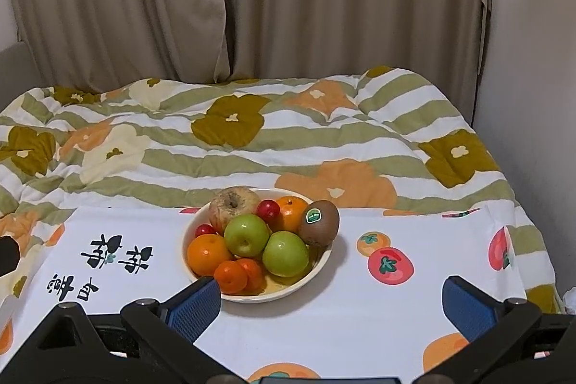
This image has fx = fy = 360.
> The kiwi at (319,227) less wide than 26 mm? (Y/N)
N
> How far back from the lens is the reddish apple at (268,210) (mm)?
435
